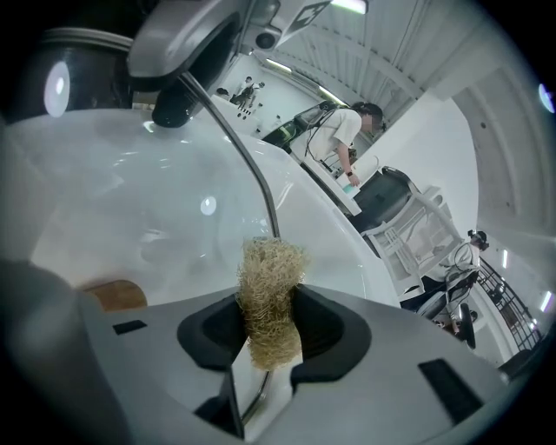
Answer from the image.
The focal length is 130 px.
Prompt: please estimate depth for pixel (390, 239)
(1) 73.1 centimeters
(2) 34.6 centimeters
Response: (1) 73.1 centimeters

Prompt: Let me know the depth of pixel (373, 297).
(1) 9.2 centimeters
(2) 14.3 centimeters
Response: (2) 14.3 centimeters

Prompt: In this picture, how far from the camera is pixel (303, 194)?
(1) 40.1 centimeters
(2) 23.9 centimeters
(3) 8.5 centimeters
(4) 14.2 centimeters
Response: (2) 23.9 centimeters

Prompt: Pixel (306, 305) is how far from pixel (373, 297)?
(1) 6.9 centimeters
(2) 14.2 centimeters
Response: (2) 14.2 centimeters

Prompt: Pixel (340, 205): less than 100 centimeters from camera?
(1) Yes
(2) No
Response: (1) Yes

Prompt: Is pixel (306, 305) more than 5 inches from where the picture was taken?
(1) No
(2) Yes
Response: (1) No

